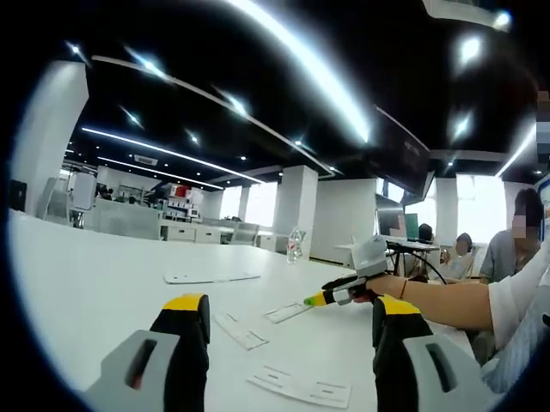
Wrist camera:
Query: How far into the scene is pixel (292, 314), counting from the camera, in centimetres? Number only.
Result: 30.9
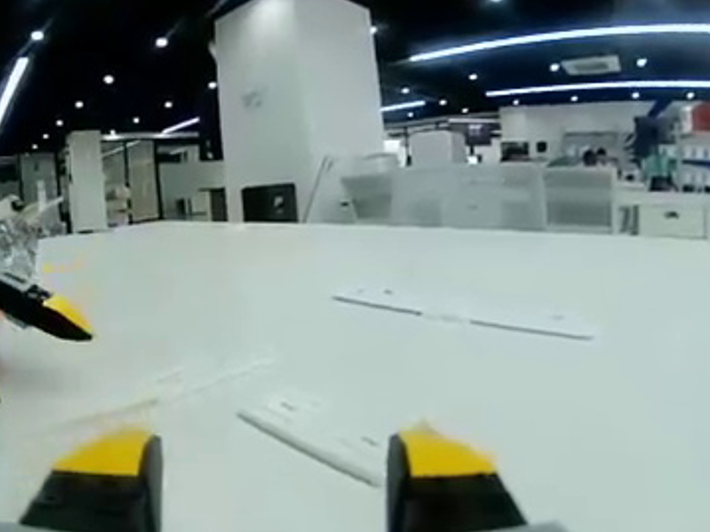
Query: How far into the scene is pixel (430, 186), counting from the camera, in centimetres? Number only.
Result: 117.6
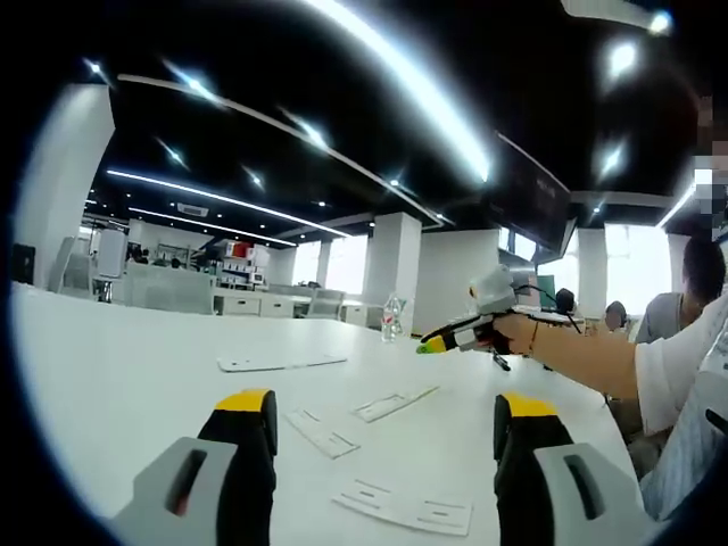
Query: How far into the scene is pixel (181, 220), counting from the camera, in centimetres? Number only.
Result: 441.1
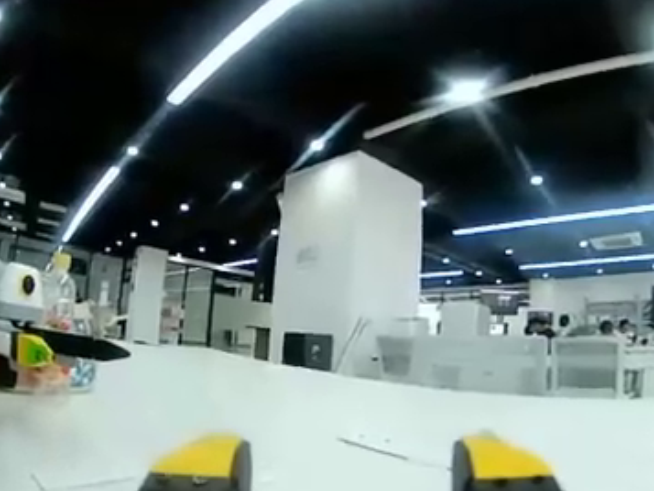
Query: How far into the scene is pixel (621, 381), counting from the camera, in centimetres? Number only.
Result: 144.6
